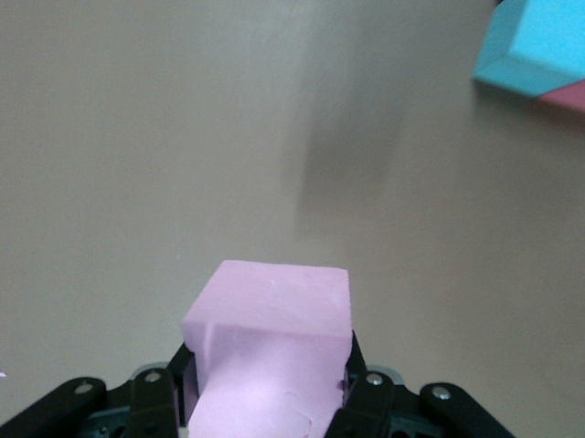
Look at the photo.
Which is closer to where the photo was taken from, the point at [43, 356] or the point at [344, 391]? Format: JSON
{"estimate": "point at [344, 391]"}

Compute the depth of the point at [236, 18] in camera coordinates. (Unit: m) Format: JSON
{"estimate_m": 0.307}

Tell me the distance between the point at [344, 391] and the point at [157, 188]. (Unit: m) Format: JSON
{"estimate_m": 0.265}

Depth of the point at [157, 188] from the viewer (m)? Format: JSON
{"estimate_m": 0.328}

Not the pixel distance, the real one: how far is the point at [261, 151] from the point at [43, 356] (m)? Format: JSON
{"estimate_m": 0.300}

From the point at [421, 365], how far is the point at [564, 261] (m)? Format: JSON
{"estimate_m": 0.167}

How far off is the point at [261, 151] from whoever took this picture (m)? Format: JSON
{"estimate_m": 0.322}

